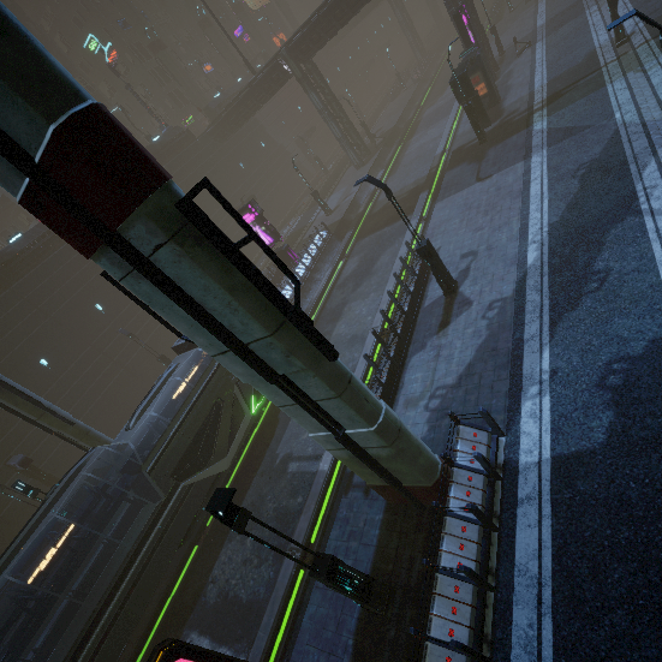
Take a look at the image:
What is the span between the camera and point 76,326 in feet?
99.2

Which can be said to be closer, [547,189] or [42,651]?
[42,651]

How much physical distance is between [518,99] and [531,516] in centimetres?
2755

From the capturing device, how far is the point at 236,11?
5948 cm

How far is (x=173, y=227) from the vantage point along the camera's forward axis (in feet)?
17.9

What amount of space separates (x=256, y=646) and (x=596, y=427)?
10814 mm

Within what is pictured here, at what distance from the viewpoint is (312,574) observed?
24.8 feet

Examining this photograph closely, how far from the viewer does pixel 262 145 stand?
5008 centimetres

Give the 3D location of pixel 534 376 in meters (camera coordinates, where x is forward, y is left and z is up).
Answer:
(10.35, -5.68, -1.29)

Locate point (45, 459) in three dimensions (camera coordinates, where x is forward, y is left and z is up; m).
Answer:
(26.80, 19.32, -8.81)

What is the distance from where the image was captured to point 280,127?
53496 mm

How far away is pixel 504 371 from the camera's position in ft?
36.5

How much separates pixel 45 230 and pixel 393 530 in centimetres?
3375

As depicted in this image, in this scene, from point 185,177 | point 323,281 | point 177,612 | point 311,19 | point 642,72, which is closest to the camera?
point 177,612

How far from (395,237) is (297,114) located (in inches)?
1595

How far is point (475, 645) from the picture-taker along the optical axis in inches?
271

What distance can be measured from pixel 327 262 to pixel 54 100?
25.1 meters

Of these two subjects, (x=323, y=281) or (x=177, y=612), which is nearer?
(x=177, y=612)

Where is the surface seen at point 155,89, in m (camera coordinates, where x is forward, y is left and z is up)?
(53.25, 22.58, 31.19)

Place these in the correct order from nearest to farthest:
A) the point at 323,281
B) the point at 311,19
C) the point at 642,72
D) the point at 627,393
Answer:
the point at 627,393
the point at 642,72
the point at 323,281
the point at 311,19

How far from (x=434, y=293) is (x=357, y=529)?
32.5 feet

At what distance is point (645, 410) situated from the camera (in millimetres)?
7944

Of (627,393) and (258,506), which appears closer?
(627,393)
